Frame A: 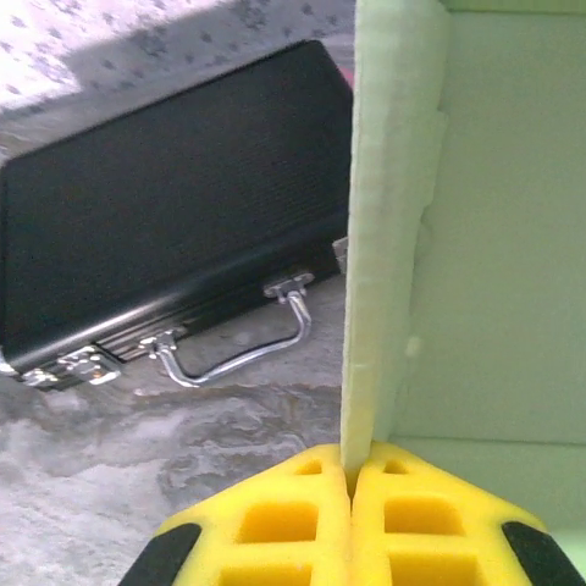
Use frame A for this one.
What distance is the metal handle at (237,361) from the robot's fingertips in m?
0.249 metres

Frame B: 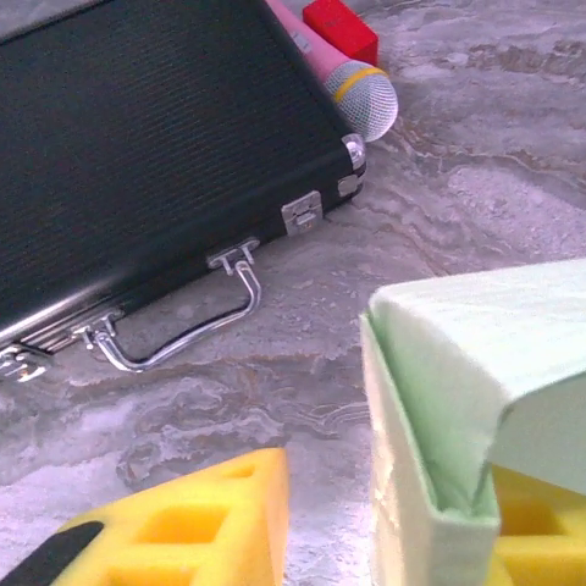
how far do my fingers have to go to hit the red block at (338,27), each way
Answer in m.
left by 0.008 metres / up by 0.099 metres / forward by 0.345 metres

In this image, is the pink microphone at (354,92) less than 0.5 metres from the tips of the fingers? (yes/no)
yes

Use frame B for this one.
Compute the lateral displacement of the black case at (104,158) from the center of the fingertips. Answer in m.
left by 0.147 metres

